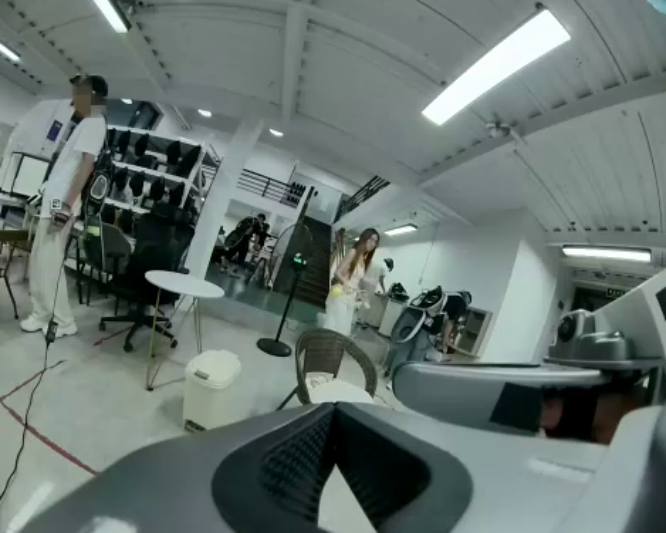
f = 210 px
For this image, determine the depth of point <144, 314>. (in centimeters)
145 cm

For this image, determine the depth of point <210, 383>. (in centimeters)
77 cm

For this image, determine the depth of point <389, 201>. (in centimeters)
421 cm

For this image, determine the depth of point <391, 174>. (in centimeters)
293 cm

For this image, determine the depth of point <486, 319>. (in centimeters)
237 cm

